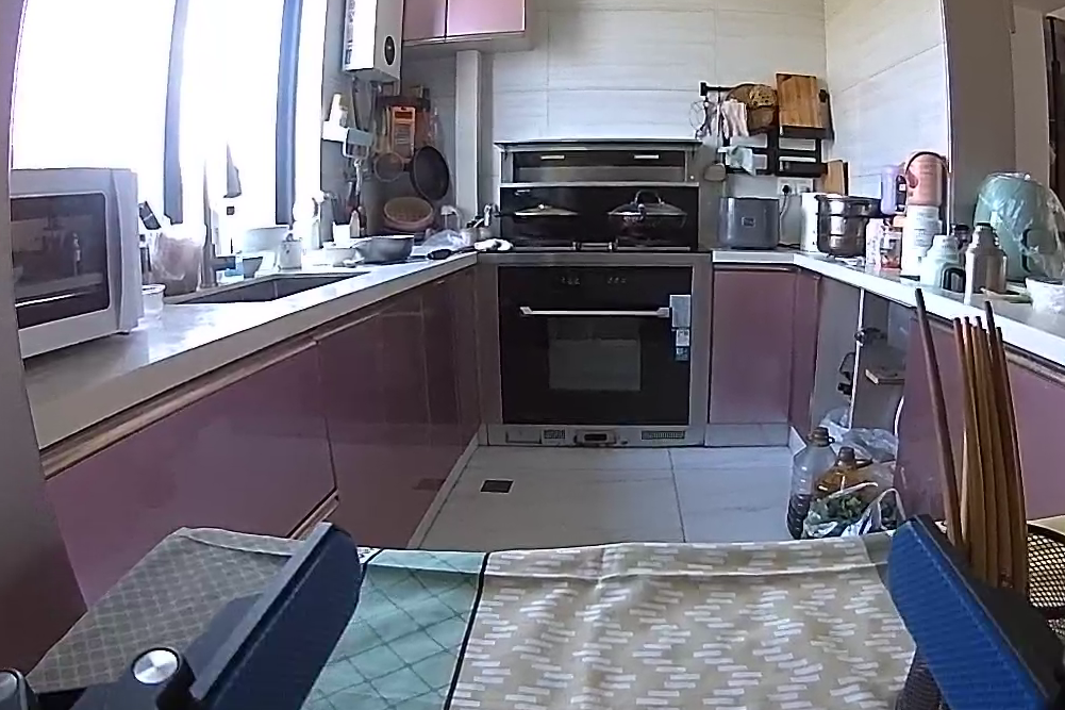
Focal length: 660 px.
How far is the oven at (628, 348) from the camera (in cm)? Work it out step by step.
Physical span ≈ 81.8 cm
Opposite edges: (499, 345), (708, 350)
Apparent span = √((708 - 499)² + (350 - 345)²) = 209 px
Depth = focal length × physical span / apparent span = 660 × 81.8 / 209 = 258.3 cm
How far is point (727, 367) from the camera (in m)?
2.58
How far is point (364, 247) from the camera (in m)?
2.06
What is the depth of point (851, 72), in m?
2.55
